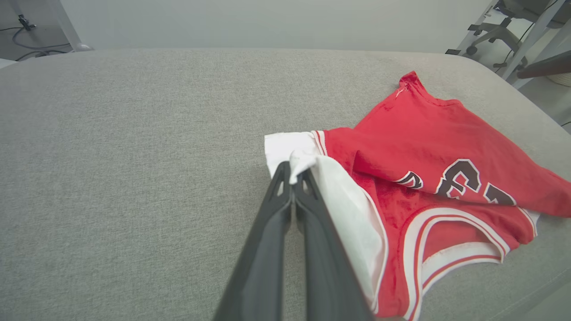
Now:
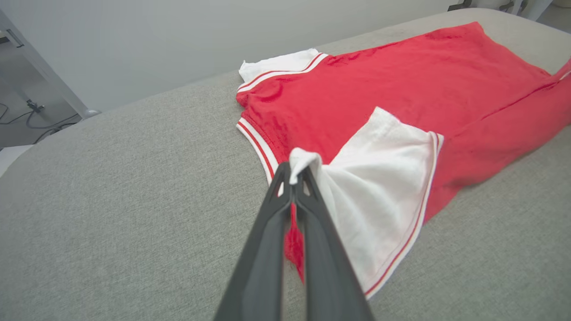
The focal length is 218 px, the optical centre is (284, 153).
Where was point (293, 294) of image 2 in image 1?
[214, 242]
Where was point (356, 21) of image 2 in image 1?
[360, 37]
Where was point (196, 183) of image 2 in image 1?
[161, 136]
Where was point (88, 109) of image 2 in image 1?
[81, 43]
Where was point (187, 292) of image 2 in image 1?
[126, 219]
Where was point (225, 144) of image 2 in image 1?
[198, 110]
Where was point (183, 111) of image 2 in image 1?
[170, 71]
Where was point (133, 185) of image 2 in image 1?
[104, 122]
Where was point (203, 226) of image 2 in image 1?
[156, 172]
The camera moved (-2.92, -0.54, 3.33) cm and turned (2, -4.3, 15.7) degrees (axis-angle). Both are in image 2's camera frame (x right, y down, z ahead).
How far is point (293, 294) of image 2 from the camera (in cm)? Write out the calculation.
Same point in image 1: (214, 242)
Lens distortion: small
Without the rotation = (214, 242) rotated by (-2, 4.3, -15.7) degrees = (258, 263)
Parallax in x = 258 - 293 = -35 px
Pixels from centre = 258 - 284 = -26 px
Depth = (focal length · move right - pixels from centre · move ahead) / parallax = (218 · (-2.92) - (-26) · 3.33) / (-35) = (-636.56 - (-86.58)) / (-35) = -549.98 / (-35) = 15.7 cm
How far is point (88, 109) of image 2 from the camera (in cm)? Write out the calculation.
Same point in image 1: (81, 43)
Lens distortion: too large to triangulate
Depth ≈ 50.2 cm
